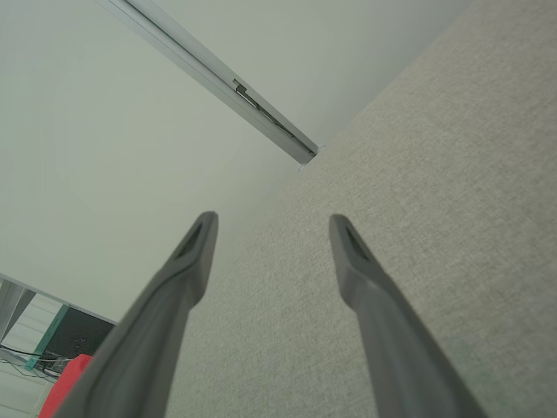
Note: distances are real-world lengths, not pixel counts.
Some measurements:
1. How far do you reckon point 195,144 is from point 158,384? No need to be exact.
69 cm.
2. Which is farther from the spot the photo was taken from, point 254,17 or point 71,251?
Point 71,251.
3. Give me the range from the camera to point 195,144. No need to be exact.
70 cm.
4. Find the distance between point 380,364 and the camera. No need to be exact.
6 cm.
